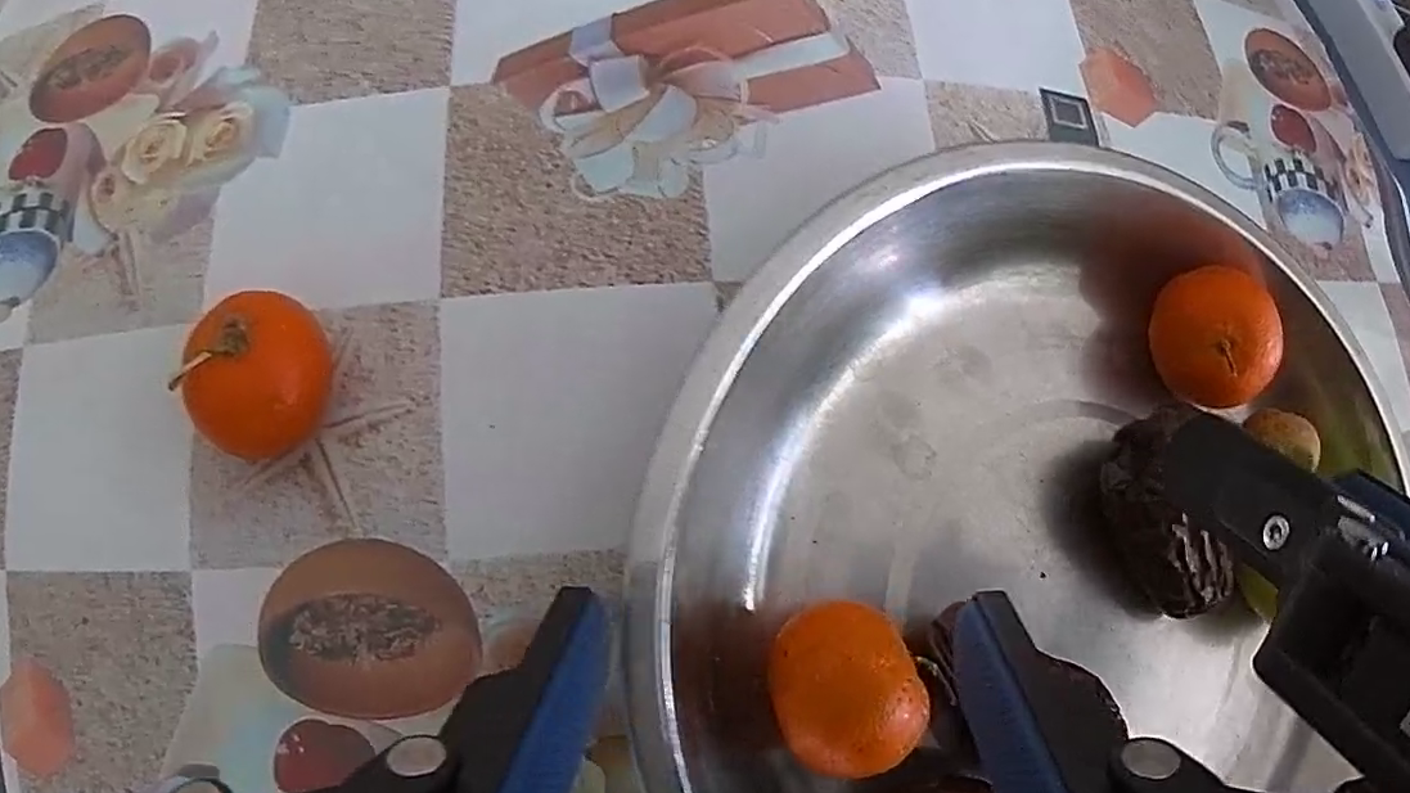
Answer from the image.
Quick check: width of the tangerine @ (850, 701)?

2.9 centimeters.

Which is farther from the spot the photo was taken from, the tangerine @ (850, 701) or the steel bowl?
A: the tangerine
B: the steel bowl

B

